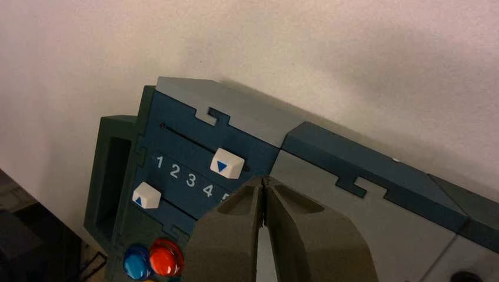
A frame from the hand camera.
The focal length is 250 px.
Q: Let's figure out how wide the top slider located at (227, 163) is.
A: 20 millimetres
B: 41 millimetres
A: A
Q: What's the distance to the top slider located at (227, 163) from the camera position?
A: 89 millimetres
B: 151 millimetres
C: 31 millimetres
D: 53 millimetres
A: B
